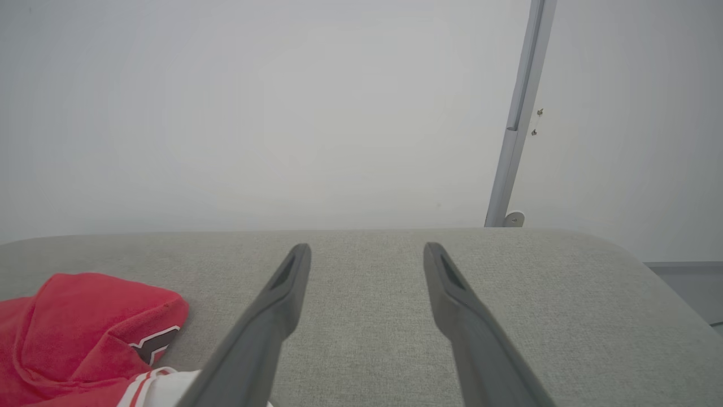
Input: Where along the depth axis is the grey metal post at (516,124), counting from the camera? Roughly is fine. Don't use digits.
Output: Five hundred thirty-four millimetres.
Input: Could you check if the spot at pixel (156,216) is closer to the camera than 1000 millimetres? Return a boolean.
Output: True
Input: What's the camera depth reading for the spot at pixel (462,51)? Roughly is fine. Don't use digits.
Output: Four hundred twenty-eight millimetres.
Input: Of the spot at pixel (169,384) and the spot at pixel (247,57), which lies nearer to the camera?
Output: The spot at pixel (169,384).
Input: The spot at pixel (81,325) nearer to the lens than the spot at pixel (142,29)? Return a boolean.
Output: True
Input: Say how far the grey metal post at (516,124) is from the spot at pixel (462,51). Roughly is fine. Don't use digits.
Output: One hundred ninety-seven millimetres.
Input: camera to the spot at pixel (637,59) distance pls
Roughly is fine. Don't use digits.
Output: Four hundred sixty-six millimetres.
